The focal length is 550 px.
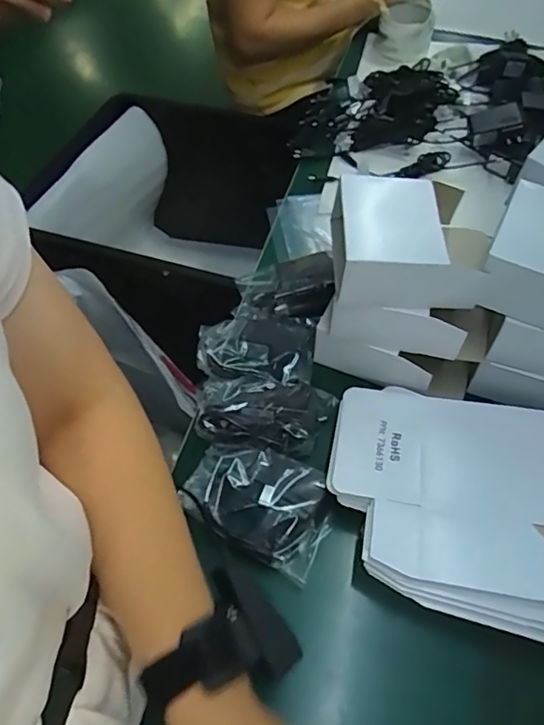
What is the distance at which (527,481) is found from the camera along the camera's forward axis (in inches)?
17.39

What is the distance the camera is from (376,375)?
54.0 centimetres

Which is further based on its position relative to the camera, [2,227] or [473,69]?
[473,69]

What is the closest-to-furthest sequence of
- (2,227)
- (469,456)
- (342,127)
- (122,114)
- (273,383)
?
(2,227) → (469,456) → (273,383) → (342,127) → (122,114)

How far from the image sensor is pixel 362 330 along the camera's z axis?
499 mm

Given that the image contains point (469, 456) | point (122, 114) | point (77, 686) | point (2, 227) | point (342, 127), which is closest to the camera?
point (2, 227)

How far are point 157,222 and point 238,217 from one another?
0.22 meters

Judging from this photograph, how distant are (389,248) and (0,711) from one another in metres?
0.37

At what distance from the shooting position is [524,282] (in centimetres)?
42.4

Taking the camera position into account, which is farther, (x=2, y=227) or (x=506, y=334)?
(x=506, y=334)

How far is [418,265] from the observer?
16.75 inches

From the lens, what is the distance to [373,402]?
50.2 centimetres

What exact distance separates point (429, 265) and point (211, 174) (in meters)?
0.76

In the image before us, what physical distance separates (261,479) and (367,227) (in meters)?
0.23

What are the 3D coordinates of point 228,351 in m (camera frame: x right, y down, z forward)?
(-0.042, -0.010, 0.527)

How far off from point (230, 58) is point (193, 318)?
0.50 metres

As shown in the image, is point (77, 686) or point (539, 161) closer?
point (77, 686)

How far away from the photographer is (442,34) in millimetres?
954

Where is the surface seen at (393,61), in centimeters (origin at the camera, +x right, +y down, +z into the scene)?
(20.4, -50.8, 91.8)

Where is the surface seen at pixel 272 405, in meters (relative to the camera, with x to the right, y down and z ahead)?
(0.000, 0.038, 0.497)

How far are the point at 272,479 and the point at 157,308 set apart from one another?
62.0cm

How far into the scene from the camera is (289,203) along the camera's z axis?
717 mm

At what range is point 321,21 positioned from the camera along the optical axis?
1.00 m
